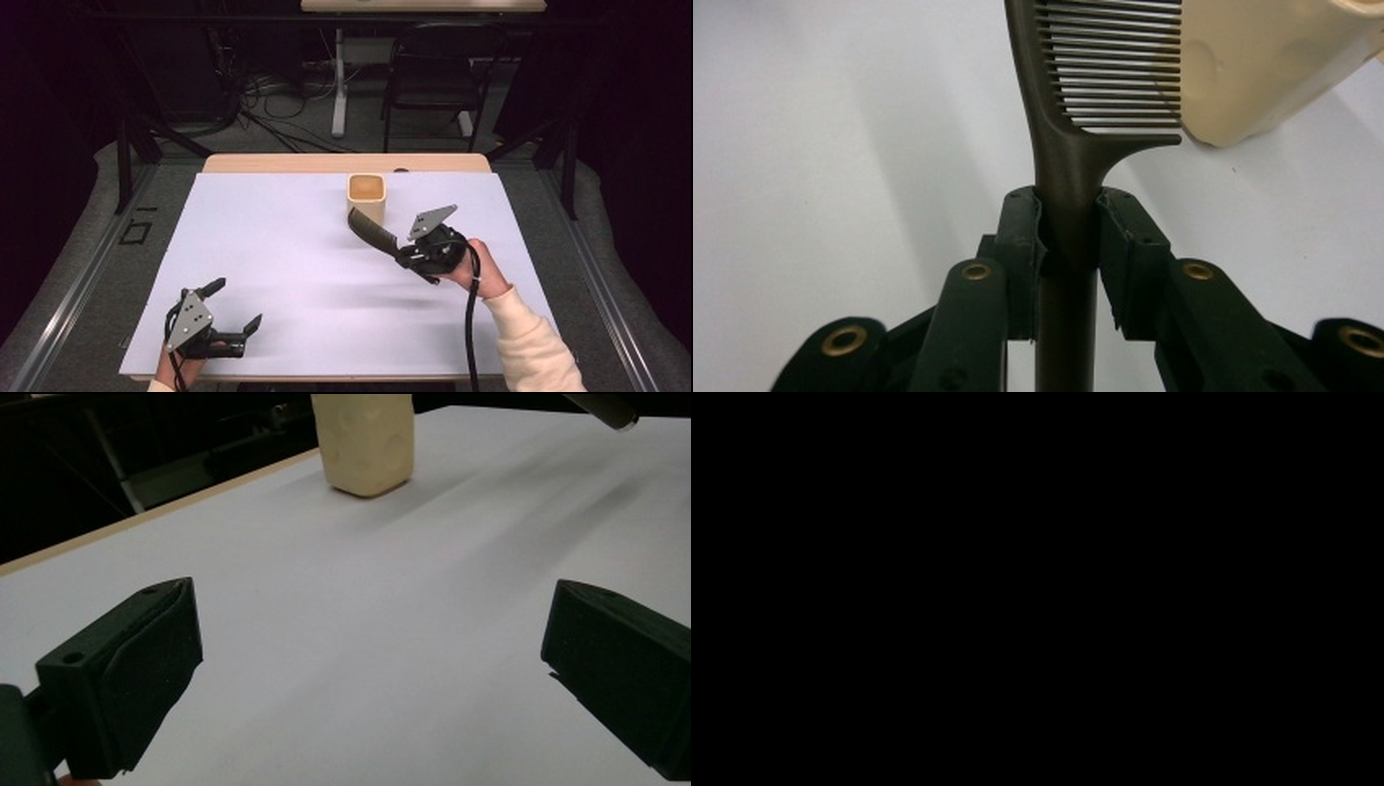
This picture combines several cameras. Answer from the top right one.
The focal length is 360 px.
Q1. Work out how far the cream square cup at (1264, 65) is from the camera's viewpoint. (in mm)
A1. Its depth is about 164 mm.

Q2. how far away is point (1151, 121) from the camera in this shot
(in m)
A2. Looks like 0.094 m.

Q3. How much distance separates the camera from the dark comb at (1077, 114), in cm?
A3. 9.1 cm or so.

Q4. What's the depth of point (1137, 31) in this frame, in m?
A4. That's 0.092 m.

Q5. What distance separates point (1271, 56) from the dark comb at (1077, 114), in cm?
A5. Approximately 12.5 cm.

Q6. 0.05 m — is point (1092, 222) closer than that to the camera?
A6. No

